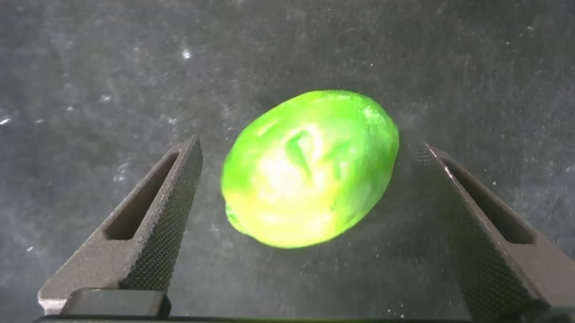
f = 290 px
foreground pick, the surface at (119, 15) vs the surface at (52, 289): surface at (52, 289)
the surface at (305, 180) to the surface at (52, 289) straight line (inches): 3.1
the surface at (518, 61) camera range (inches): 5.8
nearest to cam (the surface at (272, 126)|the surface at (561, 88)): surface at (272, 126)
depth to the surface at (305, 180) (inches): 4.3
